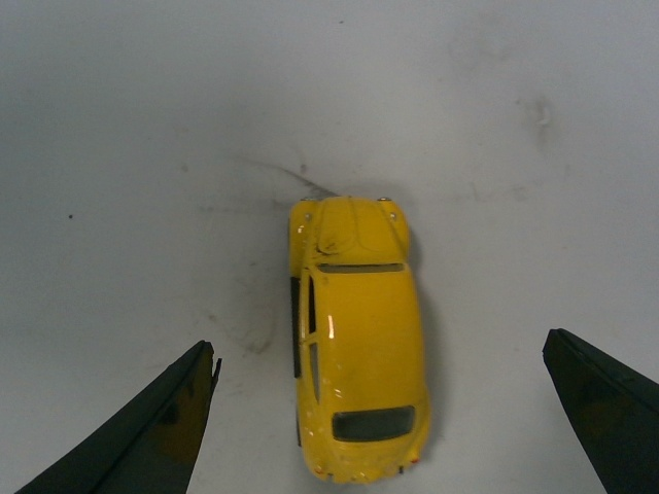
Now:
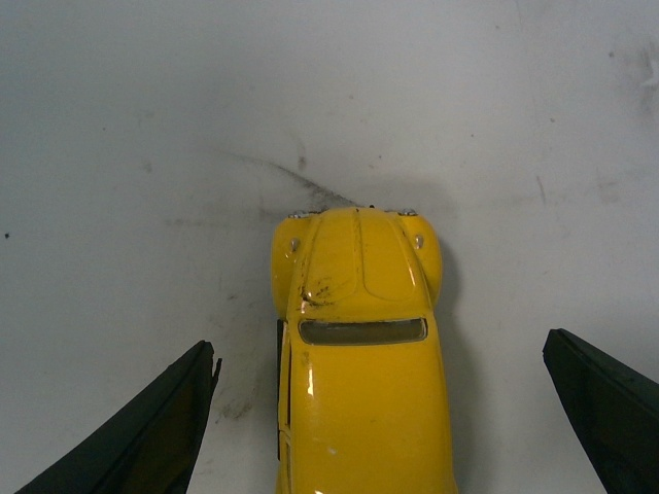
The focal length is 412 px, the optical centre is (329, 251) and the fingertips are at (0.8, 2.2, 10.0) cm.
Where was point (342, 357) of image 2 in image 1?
[348, 284]
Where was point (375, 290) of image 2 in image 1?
[366, 245]
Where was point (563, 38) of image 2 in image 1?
[485, 89]
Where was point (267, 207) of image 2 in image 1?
[278, 199]
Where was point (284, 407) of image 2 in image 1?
[307, 321]
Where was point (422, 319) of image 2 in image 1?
[399, 263]
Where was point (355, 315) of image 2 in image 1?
[354, 260]
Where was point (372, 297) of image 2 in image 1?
[364, 250]
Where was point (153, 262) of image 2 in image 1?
[191, 238]
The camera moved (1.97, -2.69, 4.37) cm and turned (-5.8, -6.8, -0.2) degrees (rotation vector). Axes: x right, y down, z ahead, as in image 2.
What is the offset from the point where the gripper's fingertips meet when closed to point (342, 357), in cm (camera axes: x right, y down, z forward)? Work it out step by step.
In image 1: (348, 284)
Lens distortion: small
Corrected for the turn = (348, 284) rotated by (5.8, 6.8, 0.2) degrees = (397, 242)
Disparity in y = 242 - 357 = -115 px
Pixels from centre = 242 - 251 = -9 px
Depth = (focal length · move down - pixels from centre · move ahead) / disparity = (412 · (-2.69) - (-9) · 4.37) / (-115) = (-1108.28 - (-39.33)) / (-115) = -1068.95 / (-115) = 9.3 cm
Right of the camera = (x - centre x) · depth / focal length = (342 - 329) · 9.3 / 412 = 0.3 cm
Down from the camera = (y - centre y) · depth / focal length = (357 - 251) · 9.3 / 412 = 2.4 cm
Offset = (right, down, depth) - fingertips = (0.3, 2.4, 9.3) - (0.8, 2.2, 10.0) = (-0.5, 0.2, -0.7) cm
Would closing now pinch that exact spot? yes
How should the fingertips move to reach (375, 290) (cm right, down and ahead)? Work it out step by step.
In image 1: (366, 245)
Lens distortion: small
Corrected for the turn = (366, 245) rotated by (5.8, 6.8, 0.2) degrees = (417, 203)
Disparity in y = 203 - 290 = -87 px
Pixels from centre = 203 - 251 = -48 px
Depth = (focal length · move down - pixels from centre · move ahead) / disparity = (412 · (-2.69) - (-48) · 4.37) / (-87) = (-1108.28 - (-209.76)) / (-87) = -898.52 / (-87) = 10.3 cm
Right of the camera = (x - centre x) · depth / focal length = (375 - 329) · 10.3 / 412 = 1.2 cm
Down from the camera = (y - centre y) · depth / focal length = (290 - 251) · 10.3 / 412 = 1.0 cm
Offset = (right, down, depth) - fingertips = (1.2, 1.0, 10.3) - (0.8, 2.2, 10.0) = (0.4, -1.2, 0.3) cm
Would closing now pinch that exact spot? maybe
